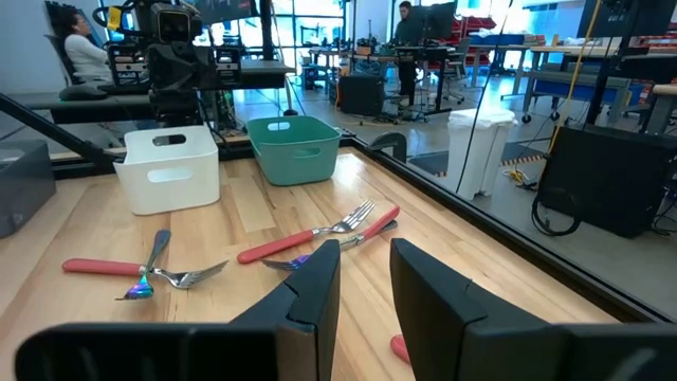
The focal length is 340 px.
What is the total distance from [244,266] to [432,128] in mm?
4284

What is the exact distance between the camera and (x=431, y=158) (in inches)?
131.37

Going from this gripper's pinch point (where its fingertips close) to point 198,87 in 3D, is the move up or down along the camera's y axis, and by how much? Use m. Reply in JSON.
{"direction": "up", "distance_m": 0.171}

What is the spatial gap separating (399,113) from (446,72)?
105.0 cm

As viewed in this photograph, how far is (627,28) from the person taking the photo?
2208 mm

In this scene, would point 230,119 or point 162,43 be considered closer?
point 162,43

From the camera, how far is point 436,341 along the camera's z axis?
0.226 feet

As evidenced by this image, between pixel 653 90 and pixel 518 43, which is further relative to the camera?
pixel 518 43

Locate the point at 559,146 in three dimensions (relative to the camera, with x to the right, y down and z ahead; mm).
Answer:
(1403, -289, 2139)

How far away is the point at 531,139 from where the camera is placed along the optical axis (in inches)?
155.69

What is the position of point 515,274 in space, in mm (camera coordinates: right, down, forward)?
(198, 90, 375)

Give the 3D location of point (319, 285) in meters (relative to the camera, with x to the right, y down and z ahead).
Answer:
(-0.003, 0.020, 0.073)

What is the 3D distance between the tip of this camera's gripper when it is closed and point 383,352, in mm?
206

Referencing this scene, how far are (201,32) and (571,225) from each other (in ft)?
7.054

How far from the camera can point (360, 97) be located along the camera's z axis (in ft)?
15.569

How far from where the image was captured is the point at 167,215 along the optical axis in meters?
0.494

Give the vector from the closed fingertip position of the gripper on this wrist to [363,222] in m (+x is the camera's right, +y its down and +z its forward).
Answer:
(0.027, 0.024, 0.371)

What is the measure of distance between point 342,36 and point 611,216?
3867mm

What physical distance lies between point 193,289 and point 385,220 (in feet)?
0.799

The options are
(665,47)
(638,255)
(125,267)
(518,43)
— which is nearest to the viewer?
(125,267)

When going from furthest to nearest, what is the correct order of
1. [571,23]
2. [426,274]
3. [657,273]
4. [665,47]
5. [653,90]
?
1. [571,23]
2. [665,47]
3. [653,90]
4. [657,273]
5. [426,274]

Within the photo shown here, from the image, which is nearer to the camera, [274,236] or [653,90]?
[274,236]

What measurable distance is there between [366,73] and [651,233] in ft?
11.756

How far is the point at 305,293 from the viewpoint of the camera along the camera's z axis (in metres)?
0.069

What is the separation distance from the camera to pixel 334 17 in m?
4.643

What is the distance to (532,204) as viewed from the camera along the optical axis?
2193 millimetres

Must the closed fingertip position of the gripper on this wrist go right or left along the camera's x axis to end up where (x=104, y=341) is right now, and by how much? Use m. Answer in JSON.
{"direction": "left", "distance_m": 0.034}
